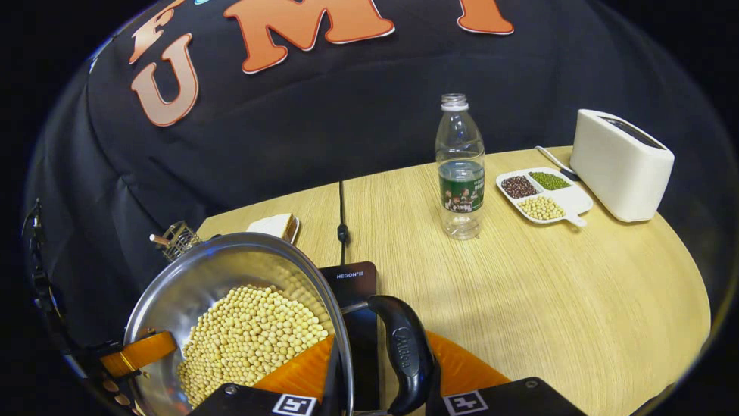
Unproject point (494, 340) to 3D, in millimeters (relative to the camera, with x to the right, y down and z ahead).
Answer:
(128, 151, 188)

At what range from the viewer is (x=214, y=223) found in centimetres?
53.3

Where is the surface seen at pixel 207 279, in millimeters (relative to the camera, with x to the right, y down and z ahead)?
(-177, 83, 209)

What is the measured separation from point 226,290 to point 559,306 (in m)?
0.375

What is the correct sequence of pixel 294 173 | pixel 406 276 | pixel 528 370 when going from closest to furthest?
pixel 528 370
pixel 406 276
pixel 294 173

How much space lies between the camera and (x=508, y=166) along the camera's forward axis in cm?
44.5

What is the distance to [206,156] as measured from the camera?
1.660 ft

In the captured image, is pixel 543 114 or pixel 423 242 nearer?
pixel 423 242

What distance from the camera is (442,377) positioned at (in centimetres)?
7.4

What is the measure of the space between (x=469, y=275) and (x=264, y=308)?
0.773 ft

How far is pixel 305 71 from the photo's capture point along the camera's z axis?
420mm

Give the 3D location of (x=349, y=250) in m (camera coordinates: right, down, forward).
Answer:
(-0.031, 0.072, 0.360)

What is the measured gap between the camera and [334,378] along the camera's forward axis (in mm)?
79

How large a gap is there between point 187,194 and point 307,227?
0.440 meters

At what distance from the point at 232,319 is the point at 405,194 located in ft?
1.196

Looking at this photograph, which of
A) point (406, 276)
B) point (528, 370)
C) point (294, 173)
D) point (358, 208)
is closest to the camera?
point (528, 370)

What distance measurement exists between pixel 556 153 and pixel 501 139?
154 millimetres

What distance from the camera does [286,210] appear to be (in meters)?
0.492

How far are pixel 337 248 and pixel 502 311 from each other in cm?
25.0

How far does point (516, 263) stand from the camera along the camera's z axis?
0.261m

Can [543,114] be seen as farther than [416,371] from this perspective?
Yes

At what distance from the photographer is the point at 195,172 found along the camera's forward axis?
1.720 feet

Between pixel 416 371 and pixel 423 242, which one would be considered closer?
pixel 416 371
